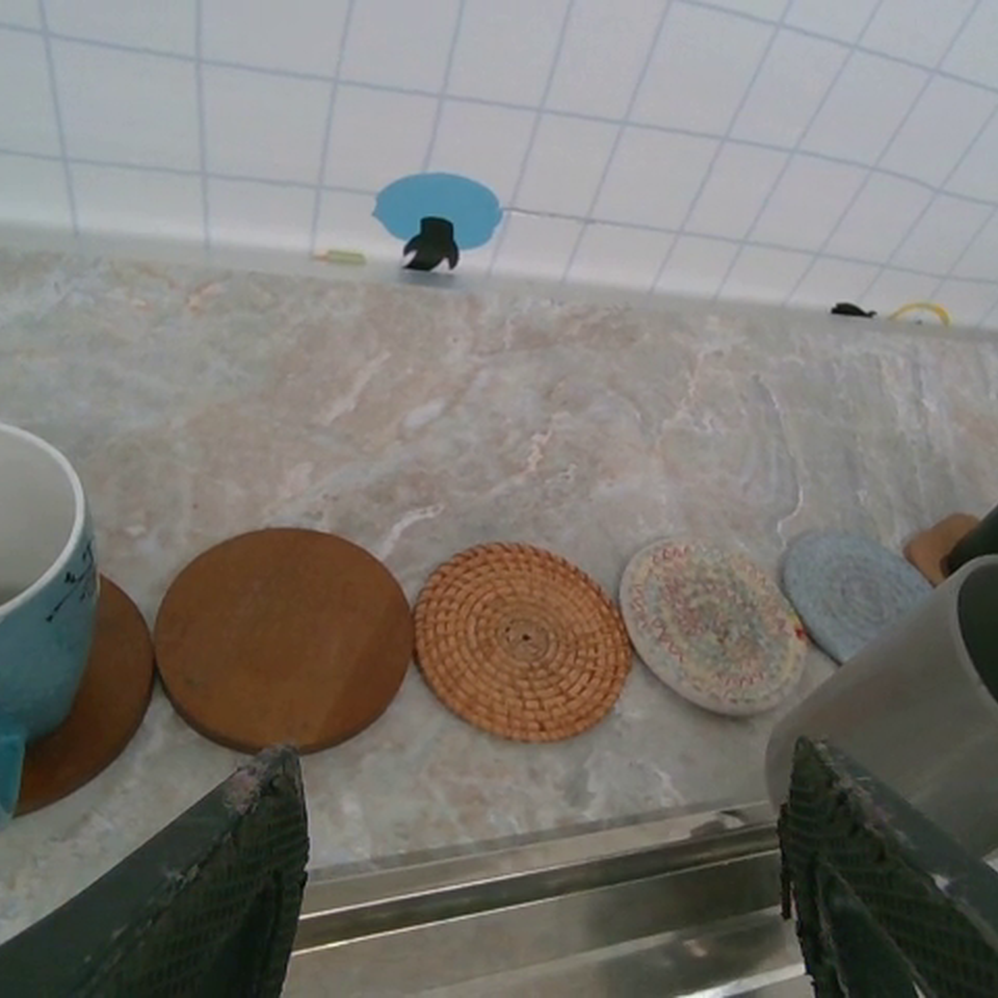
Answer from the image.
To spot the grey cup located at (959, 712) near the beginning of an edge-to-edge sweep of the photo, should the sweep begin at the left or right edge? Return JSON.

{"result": "right"}

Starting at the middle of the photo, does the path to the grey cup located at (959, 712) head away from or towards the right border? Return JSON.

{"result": "towards"}

